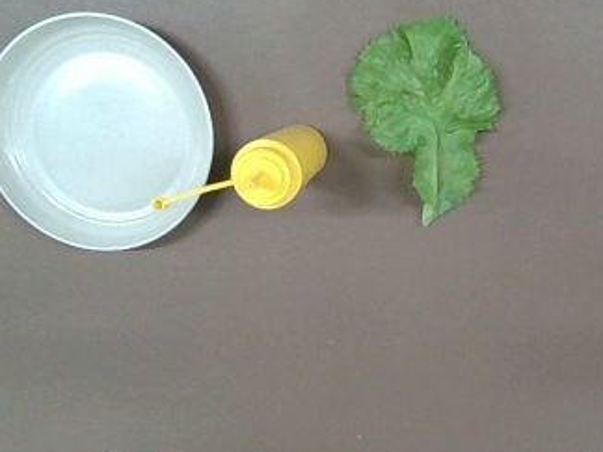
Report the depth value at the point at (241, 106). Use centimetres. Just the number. 63.2
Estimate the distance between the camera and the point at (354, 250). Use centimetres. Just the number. 64.1
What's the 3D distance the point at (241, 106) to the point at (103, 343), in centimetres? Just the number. 25.7
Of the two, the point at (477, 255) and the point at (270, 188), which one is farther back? point at (477, 255)
